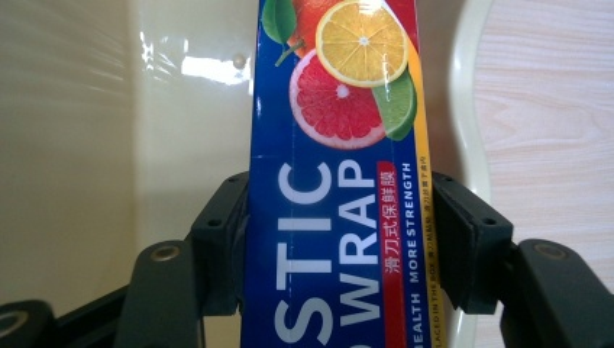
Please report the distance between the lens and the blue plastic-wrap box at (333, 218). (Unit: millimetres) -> ~83mm
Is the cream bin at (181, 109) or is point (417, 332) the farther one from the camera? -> the cream bin at (181, 109)
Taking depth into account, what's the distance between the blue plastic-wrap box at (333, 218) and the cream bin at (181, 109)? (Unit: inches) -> ~6.9in
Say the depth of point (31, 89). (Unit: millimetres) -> ~119mm
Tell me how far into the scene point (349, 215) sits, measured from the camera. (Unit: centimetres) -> ~8.3cm
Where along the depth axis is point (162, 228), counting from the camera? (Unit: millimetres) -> ~231mm
